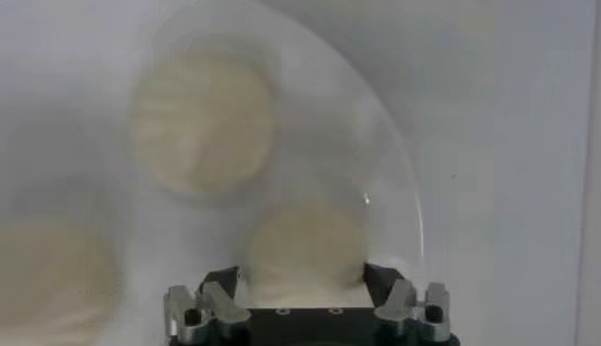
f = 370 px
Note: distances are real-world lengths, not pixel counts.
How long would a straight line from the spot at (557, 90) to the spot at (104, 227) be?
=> 14.3 inches.
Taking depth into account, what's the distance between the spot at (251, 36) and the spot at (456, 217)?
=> 7.9 inches.
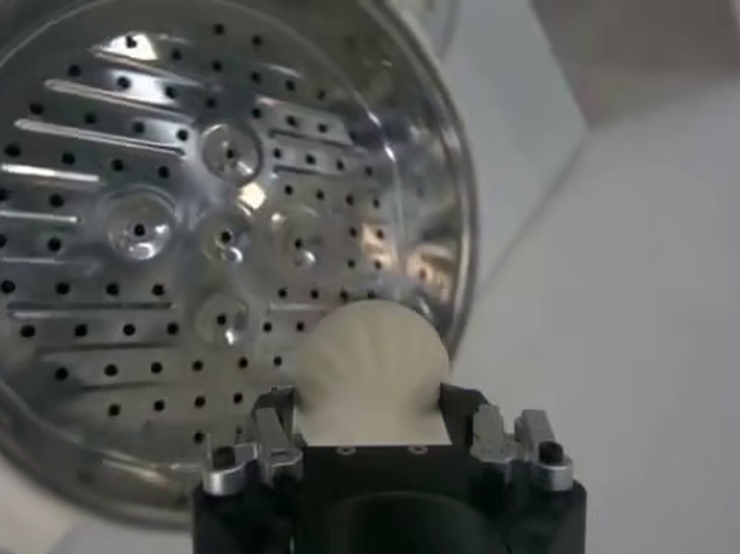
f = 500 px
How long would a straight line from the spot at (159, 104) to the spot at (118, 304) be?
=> 4.6 inches.
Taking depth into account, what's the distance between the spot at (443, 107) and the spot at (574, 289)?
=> 13.4 inches.
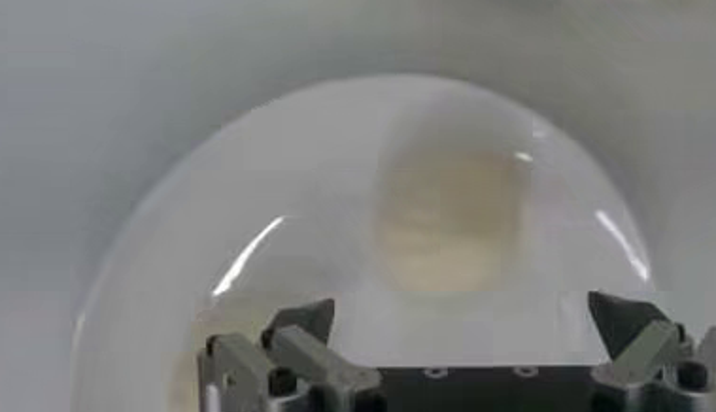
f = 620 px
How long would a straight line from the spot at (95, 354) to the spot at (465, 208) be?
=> 7.5 inches.
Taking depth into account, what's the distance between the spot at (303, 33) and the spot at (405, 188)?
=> 3.8 inches.
